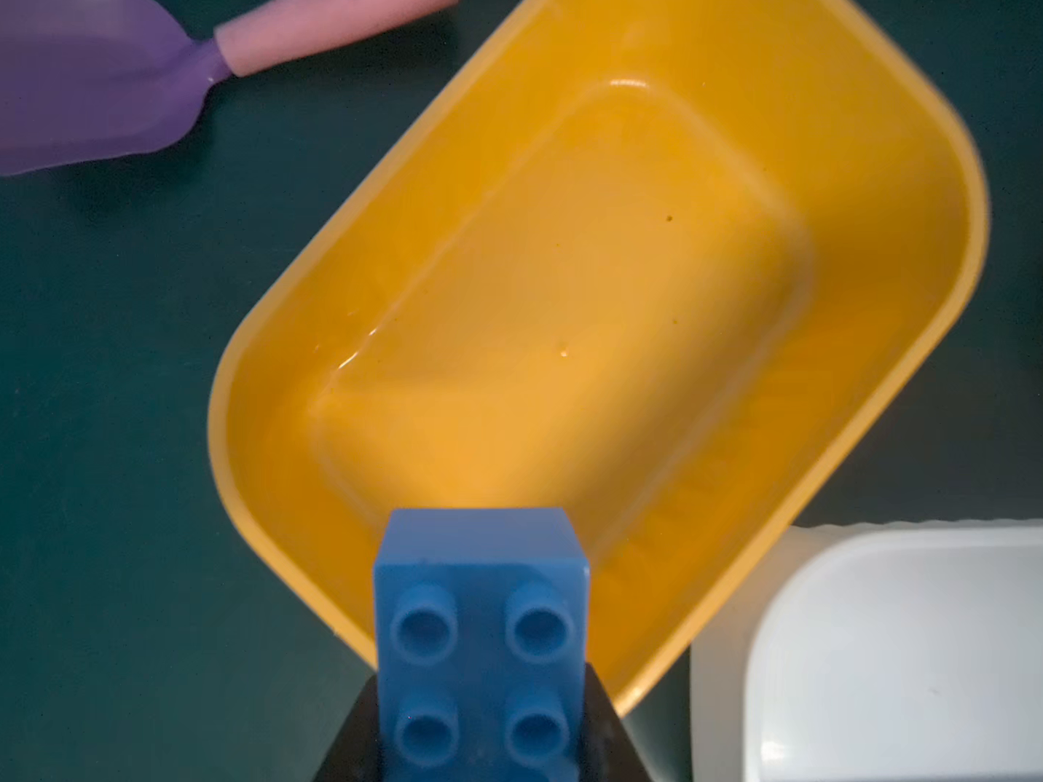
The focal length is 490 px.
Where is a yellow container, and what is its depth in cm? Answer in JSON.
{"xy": [649, 266], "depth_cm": 21.7}
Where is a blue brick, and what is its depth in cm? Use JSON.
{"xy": [478, 575], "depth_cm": 6.9}
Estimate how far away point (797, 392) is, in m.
0.186
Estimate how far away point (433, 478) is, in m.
0.211
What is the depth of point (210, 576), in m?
0.213
